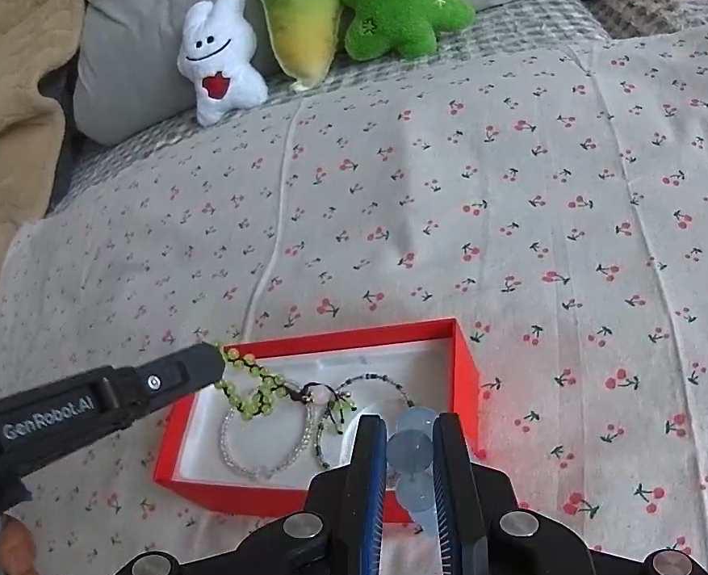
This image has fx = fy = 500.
The sheet located at 692,300: less than 19 centimetres from camera? No.
What's the z-distance of the spot at 687,52 from the camera? (in centimeters) Around 35.3 centimetres.
Checking: how far is the spot at 24,217 from my camera right now? (in centimeters) Around 75.7 centimetres.
Could you estimate how far the spot at 494,266 is from the camera? (in centimeters) Around 32.7 centimetres.
How far back from the lens is the spot at 580,565? (in centimeters) Around 6.0 centimetres.
Out of the spot at 535,207 and the spot at 648,514, which one is the farther away? The spot at 535,207.
